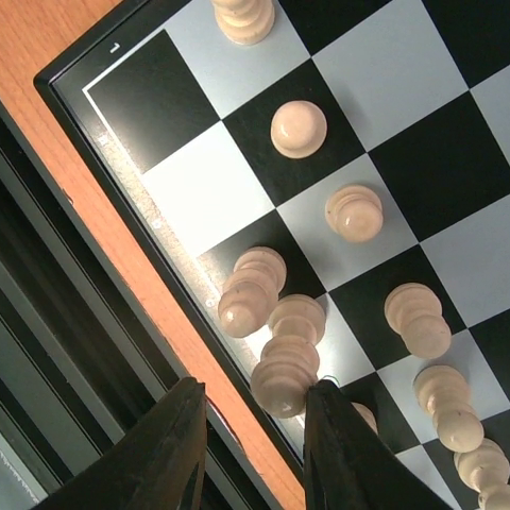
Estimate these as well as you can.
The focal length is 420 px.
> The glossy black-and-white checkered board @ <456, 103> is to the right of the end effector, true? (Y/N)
Y
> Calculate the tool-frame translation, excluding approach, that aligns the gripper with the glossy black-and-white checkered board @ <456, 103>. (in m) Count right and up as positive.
0.054, 0.060
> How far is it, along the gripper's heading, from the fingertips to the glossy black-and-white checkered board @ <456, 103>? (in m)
0.052
